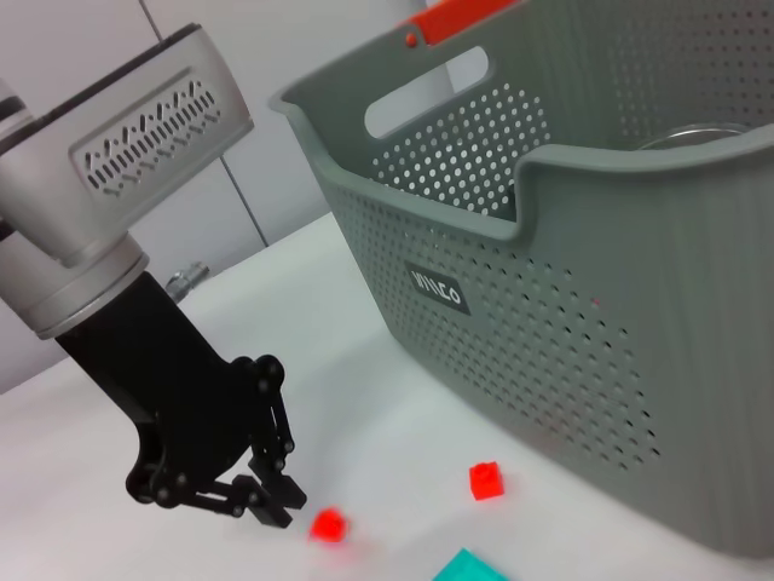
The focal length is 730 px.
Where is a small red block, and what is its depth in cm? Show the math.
Location: (485, 475)
Endpoints: (471, 484), (500, 478)
Apparent span = √((500 − 471)² + (484 − 478)²) = 30 px
Physical span ≈ 1.6 cm
Depth = focal length × physical span ÷ apparent span = 730 × 1.6 ÷ 30 = 38.9 cm
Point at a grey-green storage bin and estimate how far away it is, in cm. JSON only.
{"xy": [598, 314], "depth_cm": 26.7}
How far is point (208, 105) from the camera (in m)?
0.30
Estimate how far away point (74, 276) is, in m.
0.28
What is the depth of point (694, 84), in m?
0.49
